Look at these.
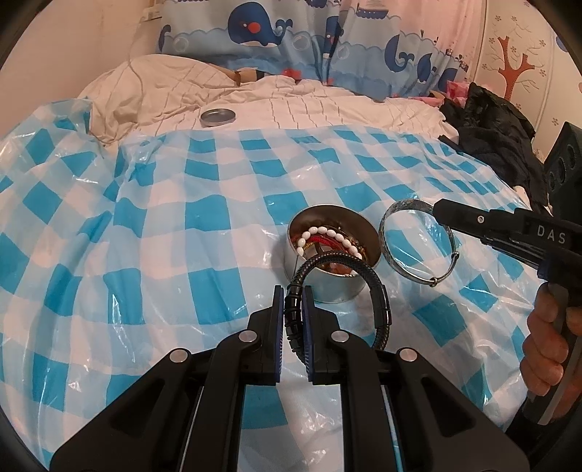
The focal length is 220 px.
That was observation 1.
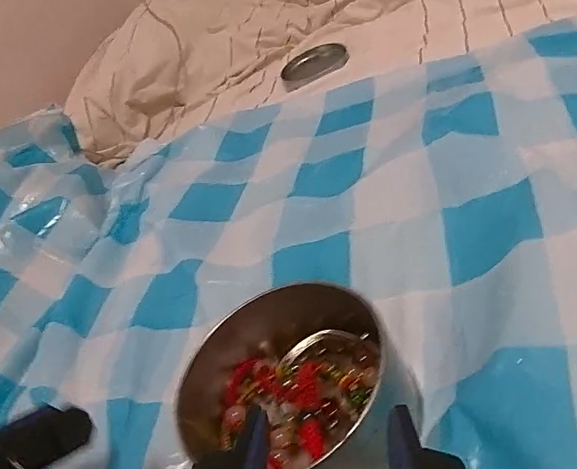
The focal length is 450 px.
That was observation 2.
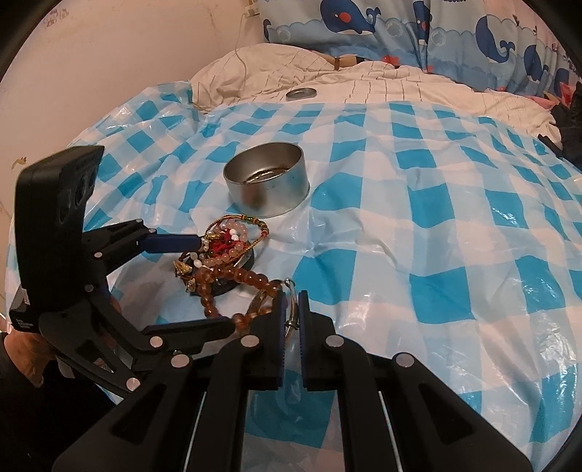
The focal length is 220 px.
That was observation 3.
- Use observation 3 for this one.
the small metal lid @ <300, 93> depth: 60.8 cm
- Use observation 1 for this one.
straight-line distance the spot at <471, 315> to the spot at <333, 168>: 30.5 cm
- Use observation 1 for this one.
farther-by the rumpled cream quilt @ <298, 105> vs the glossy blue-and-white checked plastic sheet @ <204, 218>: 37.8 cm
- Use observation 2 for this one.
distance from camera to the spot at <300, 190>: 34.1 cm
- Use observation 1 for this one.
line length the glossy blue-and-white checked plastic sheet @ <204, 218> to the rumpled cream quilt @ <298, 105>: 56.5 cm
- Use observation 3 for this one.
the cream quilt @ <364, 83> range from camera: 57.8 cm
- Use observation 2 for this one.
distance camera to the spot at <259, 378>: 19.7 cm
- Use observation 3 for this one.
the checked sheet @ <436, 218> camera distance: 19.4 cm
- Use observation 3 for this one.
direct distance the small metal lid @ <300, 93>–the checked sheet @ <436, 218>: 63.2 cm
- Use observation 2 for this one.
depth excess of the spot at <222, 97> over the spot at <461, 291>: 48.3 cm
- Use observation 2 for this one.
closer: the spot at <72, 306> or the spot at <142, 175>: The spot at <72, 306>
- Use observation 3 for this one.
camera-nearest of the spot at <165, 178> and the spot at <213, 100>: The spot at <165, 178>
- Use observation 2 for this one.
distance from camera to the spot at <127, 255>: 38.9 cm
